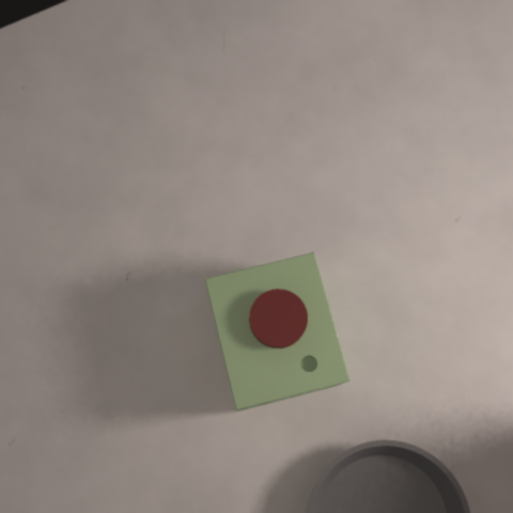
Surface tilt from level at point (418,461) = 67°
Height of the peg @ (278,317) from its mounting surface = 8mm
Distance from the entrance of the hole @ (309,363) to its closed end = 6mm
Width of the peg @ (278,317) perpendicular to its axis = 33mm
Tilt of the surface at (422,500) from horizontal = 0°
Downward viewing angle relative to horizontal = 77°
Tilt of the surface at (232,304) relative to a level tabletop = 0°
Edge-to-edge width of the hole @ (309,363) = 9mm
